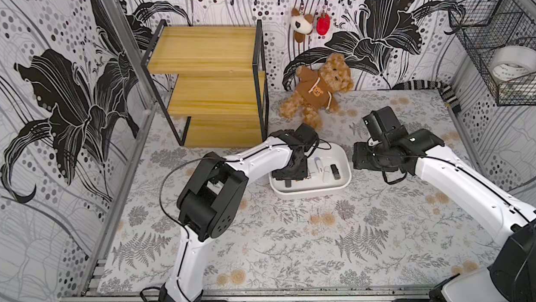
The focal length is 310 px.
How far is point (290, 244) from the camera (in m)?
0.87
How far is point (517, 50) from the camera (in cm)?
74.6
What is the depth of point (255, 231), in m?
0.90
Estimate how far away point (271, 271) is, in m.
0.83
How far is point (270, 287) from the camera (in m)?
0.80
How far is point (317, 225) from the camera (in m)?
0.90
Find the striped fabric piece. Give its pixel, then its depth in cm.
(446, 90), 123.2 cm
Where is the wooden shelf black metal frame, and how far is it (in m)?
(219, 70), 0.812 m
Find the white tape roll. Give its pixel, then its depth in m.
(512, 61), 0.735 m
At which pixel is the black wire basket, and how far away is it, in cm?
(524, 55), 73.9 cm
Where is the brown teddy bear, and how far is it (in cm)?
(315, 92), 112.5 cm
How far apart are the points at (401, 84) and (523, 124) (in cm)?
43.2
